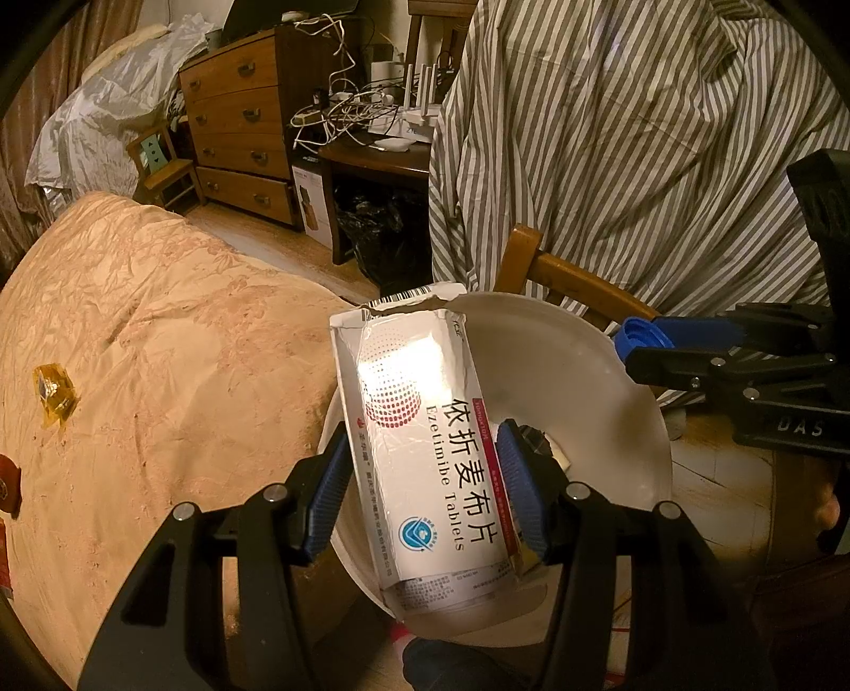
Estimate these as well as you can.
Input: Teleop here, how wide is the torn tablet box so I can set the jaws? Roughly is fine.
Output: 5 centimeters
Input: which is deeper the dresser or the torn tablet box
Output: the dresser
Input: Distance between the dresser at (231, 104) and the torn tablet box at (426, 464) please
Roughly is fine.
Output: 139 centimeters
